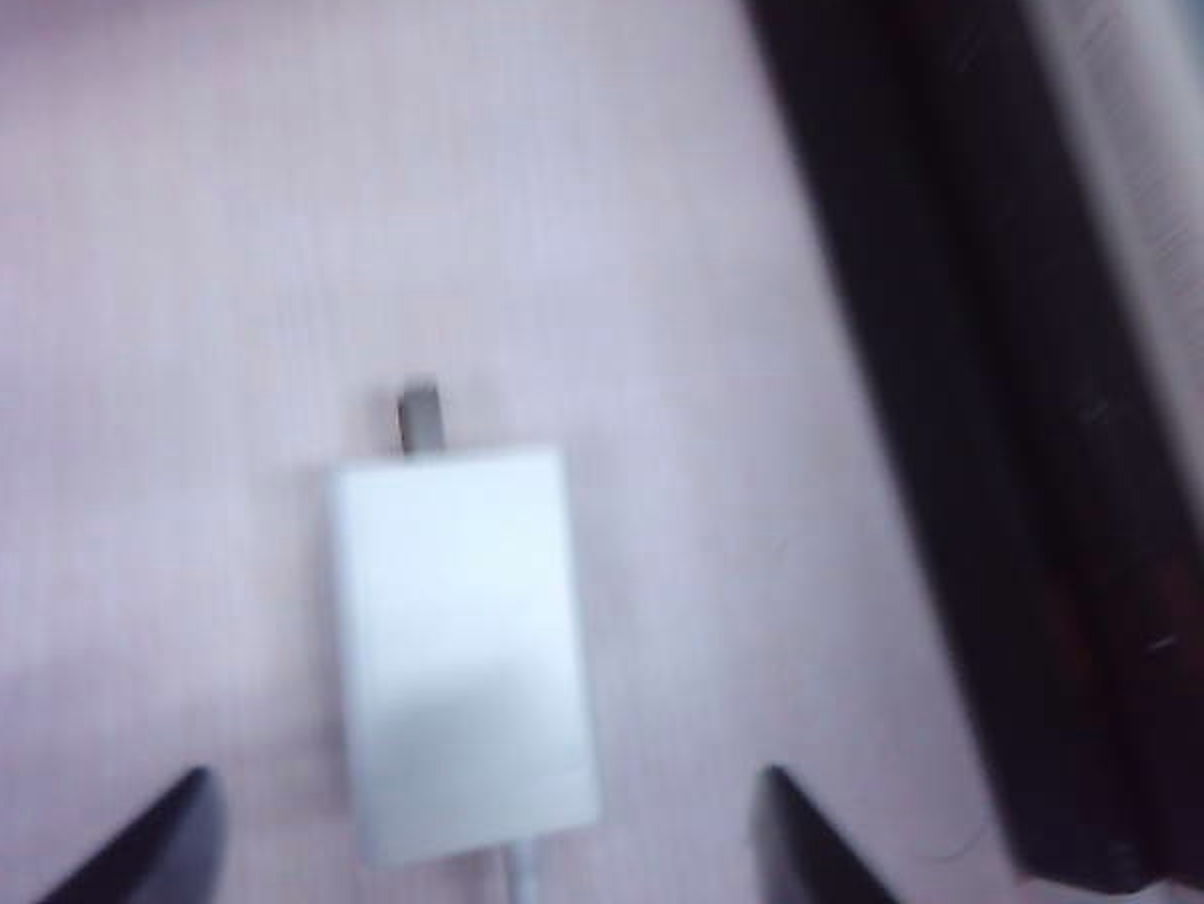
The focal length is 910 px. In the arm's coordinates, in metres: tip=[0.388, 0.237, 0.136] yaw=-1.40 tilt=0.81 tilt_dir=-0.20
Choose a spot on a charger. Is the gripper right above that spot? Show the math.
Charger: pixel (461, 645)
Spot straight below the gripper: (394, 708)
Offset right in the image ≈ 0.011 m
Offset up in the image ≈ 0.010 m
Image right, in the arm's axes = (cos(yaw), sin(yaw)) = (cos(-1.40), sin(-1.40)) = (0.170, -0.985)
Image up, in the arm's axes = (-sin(yaw), cos(yaw)) = (0.985, 0.170)
Move = offset right × image right + offset up × image up = 0.011 × (0.170, -0.985) + 0.010 × (0.985, 0.170) = (0.012, -0.009) m
Target = tip + move = (0.388, 0.237) + (0.012, -0.009) = (0.400, 0.228) m
Distance to move = √(0.012² + (-0.009)²) = 0.015 m
Lined up (within 0.02 m)? 0.015 < 0.02, so yes
